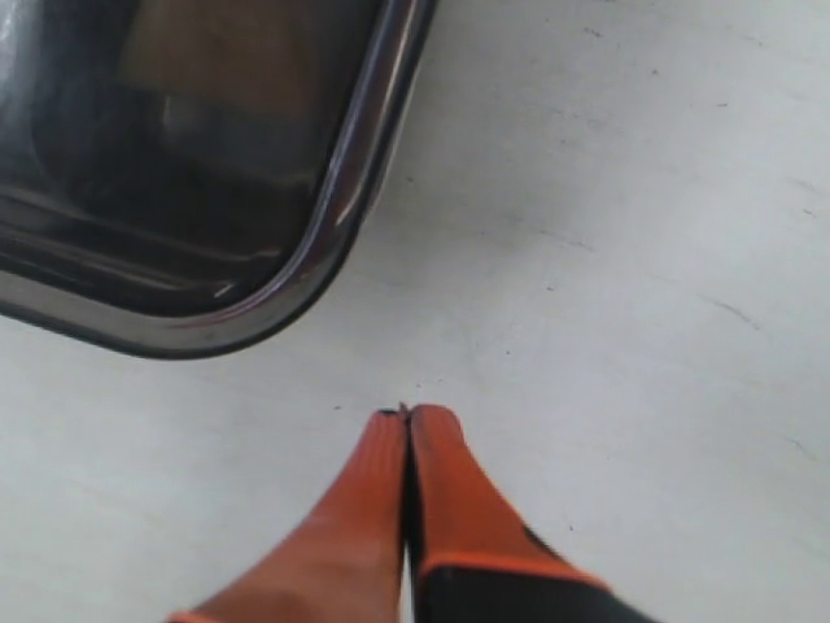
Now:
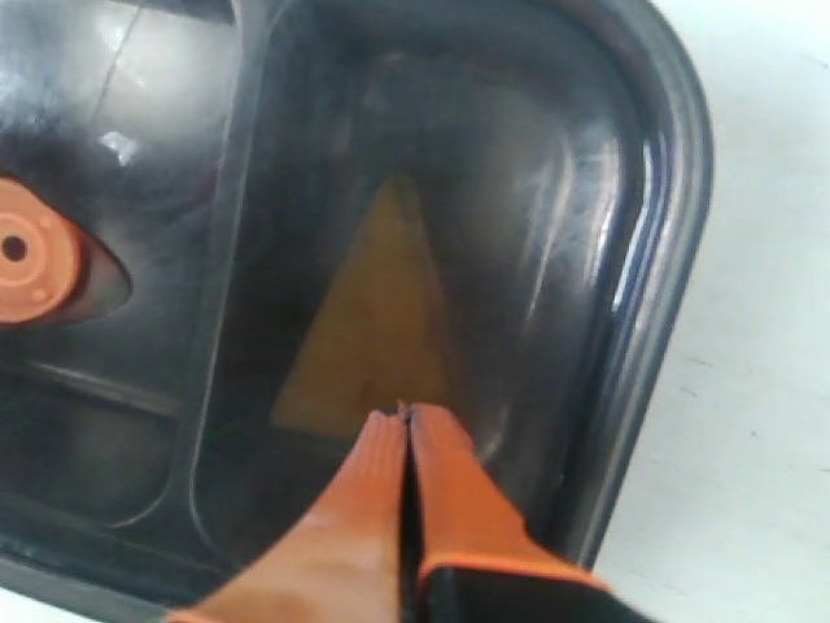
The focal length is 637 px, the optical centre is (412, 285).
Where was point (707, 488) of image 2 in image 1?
[601, 145]
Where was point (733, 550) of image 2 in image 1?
[626, 208]
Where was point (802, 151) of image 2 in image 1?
out of view
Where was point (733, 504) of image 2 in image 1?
[625, 159]
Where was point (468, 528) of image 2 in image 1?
on the gripper
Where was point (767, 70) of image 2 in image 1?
out of view
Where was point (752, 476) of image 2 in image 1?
[642, 128]
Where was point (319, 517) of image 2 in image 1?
on the gripper
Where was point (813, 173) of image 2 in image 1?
out of view
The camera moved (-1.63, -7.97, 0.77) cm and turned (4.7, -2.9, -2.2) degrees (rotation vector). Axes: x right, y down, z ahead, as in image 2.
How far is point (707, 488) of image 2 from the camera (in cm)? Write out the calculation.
In image 1: (601, 145)
Lens distortion: small
Corrected for the turn = (601, 145) rotated by (-4.7, 2.9, 2.2) degrees = (638, 205)
Disparity in y = 205 - 488 = -283 px
Pixels from centre = 205 - 285 = -80 px
Depth = (focal length * move down - pixels from centre * move ahead) / disparity = (637 * (-7.97) - (-80) * 0.77) / (-283) = (-5076.89 - (-61.6)) / (-283) = -5015.29 / (-283) = 17.7 cm
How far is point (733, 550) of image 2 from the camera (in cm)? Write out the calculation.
In image 1: (626, 208)
Lens distortion: small
Corrected for the turn = (626, 208) rotated by (-4.7, 2.9, 2.2) degrees = (663, 269)
Disparity in y = 269 - 550 = -281 px
Pixels from centre = 269 - 285 = -16 px
Depth = (focal length * move down - pixels from centre * move ahead) / disparity = (637 * (-7.97) - (-16) * 0.77) / (-281) = (-5076.89 - (-12.32)) / (-281) = -5064.57 / (-281) = 18.0 cm
